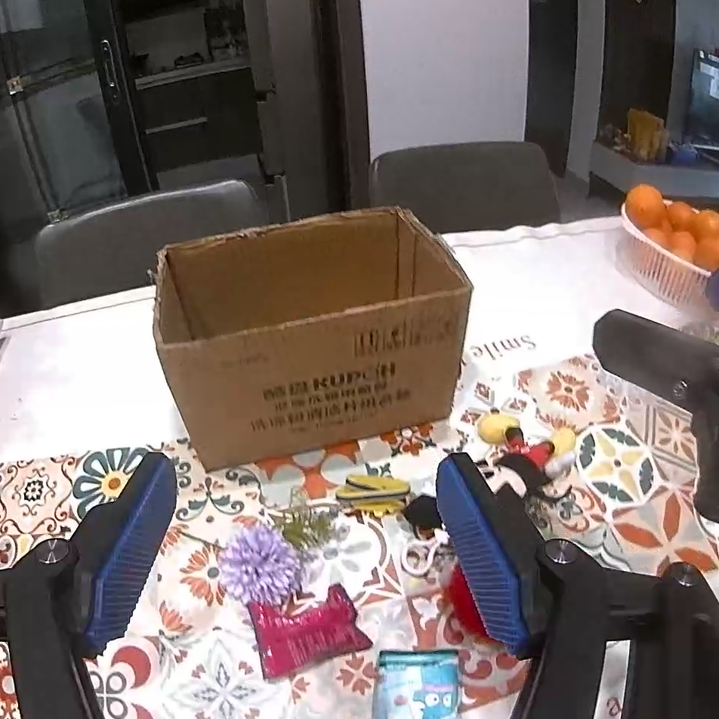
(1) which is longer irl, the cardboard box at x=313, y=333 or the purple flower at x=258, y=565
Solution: The cardboard box
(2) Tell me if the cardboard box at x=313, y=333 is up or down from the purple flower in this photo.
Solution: Up
